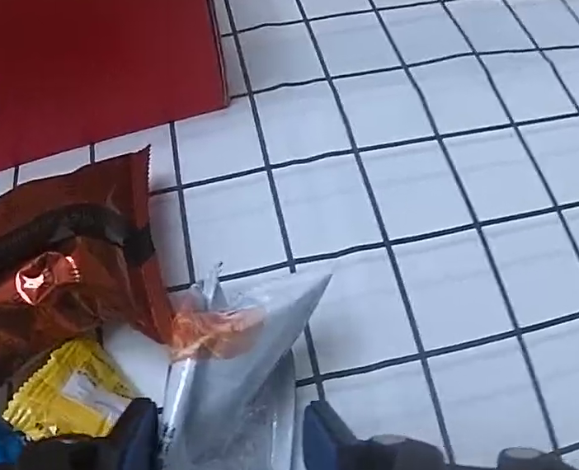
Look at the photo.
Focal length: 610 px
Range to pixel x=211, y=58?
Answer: about 9.8 in
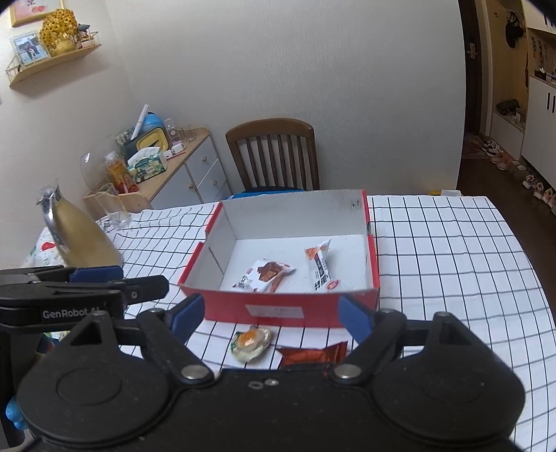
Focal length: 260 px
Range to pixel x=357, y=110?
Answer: about 39.7 in
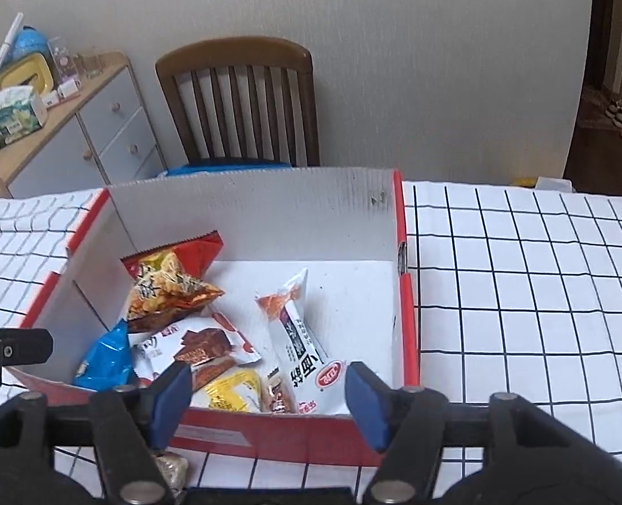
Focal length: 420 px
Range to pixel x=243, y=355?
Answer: about 13.0 in
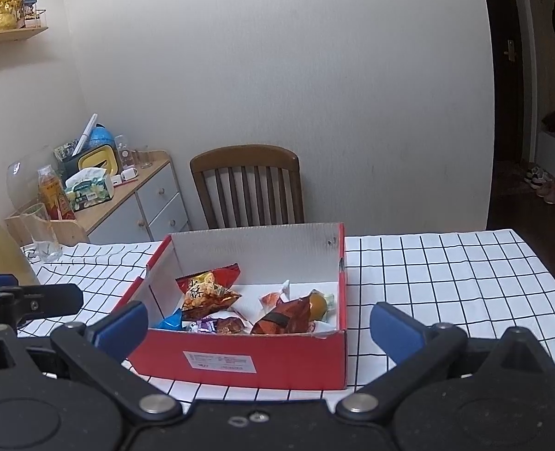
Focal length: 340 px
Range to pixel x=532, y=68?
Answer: about 78.4 in
